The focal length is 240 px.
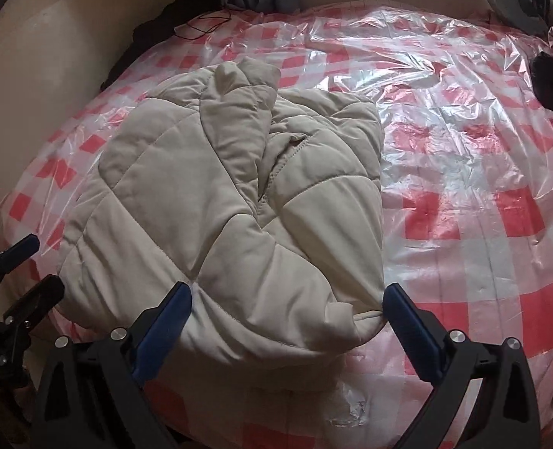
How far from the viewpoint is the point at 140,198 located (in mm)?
138

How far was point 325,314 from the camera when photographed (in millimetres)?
97

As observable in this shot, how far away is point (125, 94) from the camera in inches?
19.86

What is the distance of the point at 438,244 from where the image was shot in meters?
0.178

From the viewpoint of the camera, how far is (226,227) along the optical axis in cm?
12.3

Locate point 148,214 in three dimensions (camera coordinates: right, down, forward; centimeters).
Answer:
(-8.2, -0.6, 13.4)

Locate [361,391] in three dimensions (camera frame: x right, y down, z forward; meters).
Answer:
(0.061, 0.122, 0.131)

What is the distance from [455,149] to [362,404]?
295 mm

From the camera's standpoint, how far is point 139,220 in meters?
0.134

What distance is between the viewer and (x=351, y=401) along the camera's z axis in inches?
5.02

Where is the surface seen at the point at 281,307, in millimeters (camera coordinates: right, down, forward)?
(2, 38, 103)

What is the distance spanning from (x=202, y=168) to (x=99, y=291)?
10.6 centimetres

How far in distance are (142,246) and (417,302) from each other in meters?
0.206

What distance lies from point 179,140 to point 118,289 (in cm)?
11.0

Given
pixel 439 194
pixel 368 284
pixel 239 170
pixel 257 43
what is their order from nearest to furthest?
pixel 368 284
pixel 239 170
pixel 439 194
pixel 257 43

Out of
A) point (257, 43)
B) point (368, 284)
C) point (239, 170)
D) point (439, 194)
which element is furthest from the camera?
point (257, 43)

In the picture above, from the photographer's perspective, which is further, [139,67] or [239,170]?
[139,67]

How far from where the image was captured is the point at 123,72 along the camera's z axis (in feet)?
1.826

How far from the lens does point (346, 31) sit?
47.9 cm

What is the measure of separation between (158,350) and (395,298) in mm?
100

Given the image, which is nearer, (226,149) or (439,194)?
(226,149)

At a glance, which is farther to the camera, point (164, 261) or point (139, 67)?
point (139, 67)

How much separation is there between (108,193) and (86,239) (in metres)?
0.038
